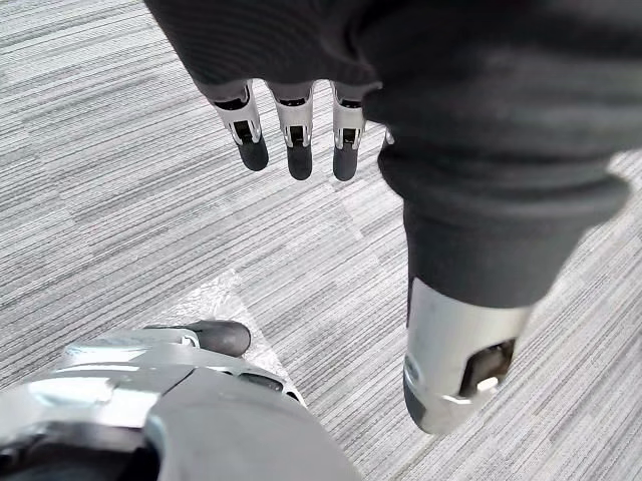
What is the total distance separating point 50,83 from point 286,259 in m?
0.57

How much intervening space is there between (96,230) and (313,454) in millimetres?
576

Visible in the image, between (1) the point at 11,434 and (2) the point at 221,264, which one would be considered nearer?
(1) the point at 11,434

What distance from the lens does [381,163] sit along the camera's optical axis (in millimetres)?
72

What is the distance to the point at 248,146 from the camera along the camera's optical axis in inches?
6.66

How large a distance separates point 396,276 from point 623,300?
0.72 meters

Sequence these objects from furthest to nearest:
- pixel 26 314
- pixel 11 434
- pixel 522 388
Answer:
pixel 522 388, pixel 26 314, pixel 11 434

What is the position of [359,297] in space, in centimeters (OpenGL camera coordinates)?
(6.6, -10.2, -64.3)

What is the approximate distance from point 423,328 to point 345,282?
1.870 feet

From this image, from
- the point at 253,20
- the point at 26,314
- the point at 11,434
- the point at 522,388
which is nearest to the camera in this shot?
the point at 253,20

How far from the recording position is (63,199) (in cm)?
54.4

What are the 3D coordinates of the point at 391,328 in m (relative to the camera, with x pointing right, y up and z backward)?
(0.136, -0.171, -0.651)

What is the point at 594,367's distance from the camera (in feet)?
2.53

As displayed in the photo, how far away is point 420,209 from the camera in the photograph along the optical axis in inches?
2.40

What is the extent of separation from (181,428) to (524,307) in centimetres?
15.7

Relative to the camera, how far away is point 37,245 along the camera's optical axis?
1.717 feet

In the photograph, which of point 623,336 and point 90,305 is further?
point 623,336

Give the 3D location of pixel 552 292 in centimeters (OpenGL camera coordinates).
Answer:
(57.5, -11.1, -77.8)

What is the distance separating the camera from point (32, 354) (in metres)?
0.49

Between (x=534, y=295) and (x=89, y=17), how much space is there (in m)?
0.93

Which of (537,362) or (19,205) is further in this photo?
(537,362)

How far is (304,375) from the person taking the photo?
58.7cm

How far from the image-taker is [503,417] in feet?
2.20
